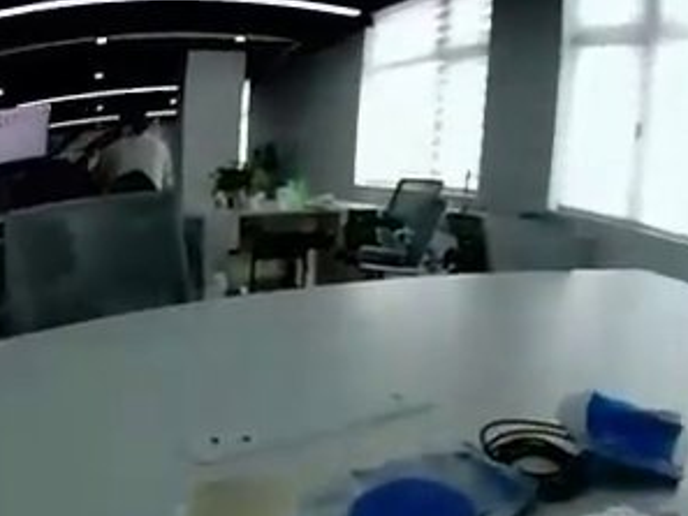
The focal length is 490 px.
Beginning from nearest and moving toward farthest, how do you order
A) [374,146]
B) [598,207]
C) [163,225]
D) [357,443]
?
[357,443]
[163,225]
[598,207]
[374,146]

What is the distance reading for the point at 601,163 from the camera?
2.491 m

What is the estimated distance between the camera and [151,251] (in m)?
1.148

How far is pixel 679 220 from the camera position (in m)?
2.042

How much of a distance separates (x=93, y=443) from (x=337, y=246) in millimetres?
2821

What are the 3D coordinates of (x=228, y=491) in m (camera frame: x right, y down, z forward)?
(-0.081, 0.146, 0.288)

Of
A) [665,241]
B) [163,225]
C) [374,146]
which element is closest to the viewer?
[163,225]

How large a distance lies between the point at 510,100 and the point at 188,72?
147.99 inches

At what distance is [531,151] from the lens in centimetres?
294.4

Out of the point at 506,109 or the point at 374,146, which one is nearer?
the point at 506,109

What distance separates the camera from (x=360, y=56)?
15.339 feet

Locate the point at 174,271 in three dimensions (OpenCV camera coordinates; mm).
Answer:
(-417, 17, 1170)

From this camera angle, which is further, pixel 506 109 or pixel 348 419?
pixel 506 109

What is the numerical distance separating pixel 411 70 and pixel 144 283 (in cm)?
354.1

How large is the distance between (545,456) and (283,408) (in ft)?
0.979

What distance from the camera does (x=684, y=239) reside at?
1.983 m

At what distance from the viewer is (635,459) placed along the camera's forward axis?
0.396 meters

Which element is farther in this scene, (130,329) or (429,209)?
(429,209)

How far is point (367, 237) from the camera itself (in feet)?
10.750

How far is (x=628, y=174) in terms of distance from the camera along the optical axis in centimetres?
232.0

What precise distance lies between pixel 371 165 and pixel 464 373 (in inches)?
162.63

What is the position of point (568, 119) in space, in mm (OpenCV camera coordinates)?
(1294, -912, 2700)

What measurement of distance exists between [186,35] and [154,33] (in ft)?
1.227
